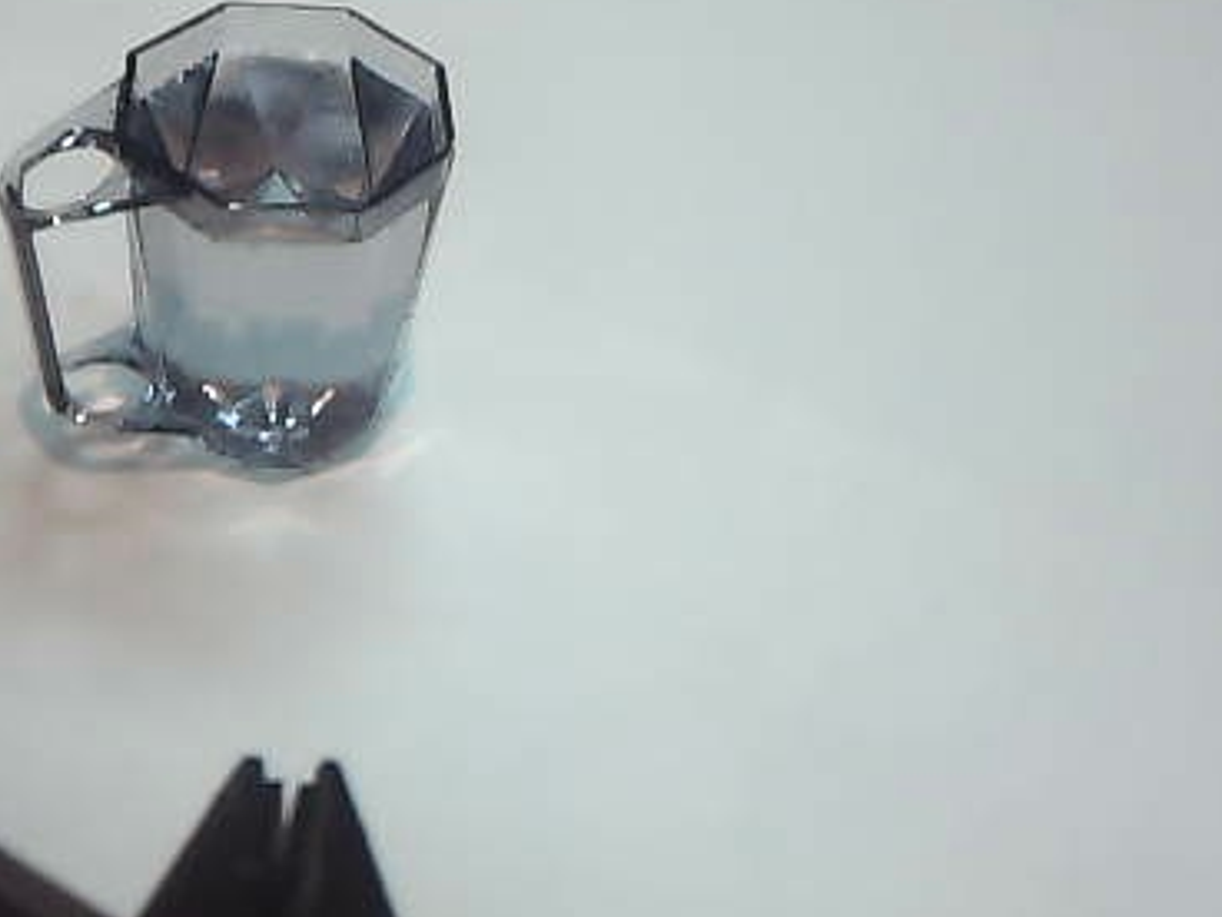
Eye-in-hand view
[request] To pass between the handle and the mug without going around either, which side of the mug should the fingers skim past, left or right?
[reply] left
[request] To guide a person at the camera from the mug to the handle, do I say go right or left?
[reply] left
